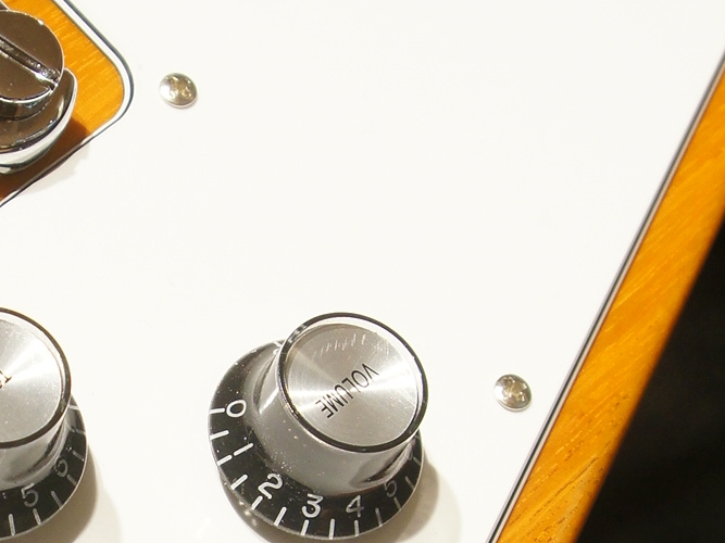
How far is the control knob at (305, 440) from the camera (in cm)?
35.8
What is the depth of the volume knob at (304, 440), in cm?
35.8
